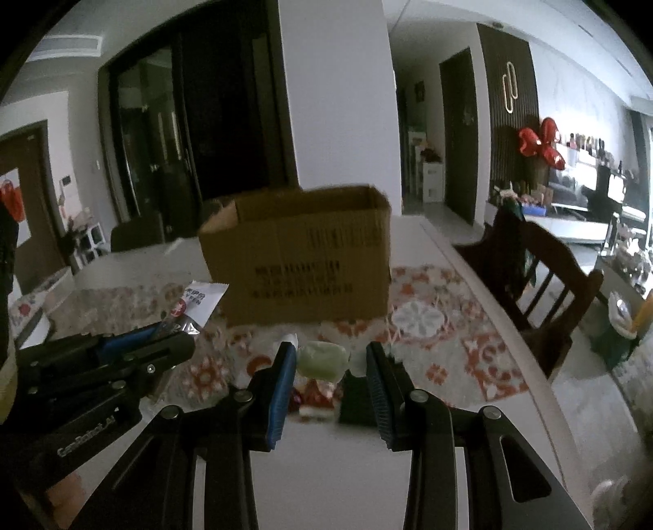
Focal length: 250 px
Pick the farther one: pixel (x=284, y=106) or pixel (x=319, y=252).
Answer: Pixel (x=284, y=106).
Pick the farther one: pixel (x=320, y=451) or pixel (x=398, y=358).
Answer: Pixel (x=398, y=358).
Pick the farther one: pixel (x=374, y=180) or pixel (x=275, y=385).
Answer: Pixel (x=374, y=180).
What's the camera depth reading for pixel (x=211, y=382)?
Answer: 26.2 centimeters.
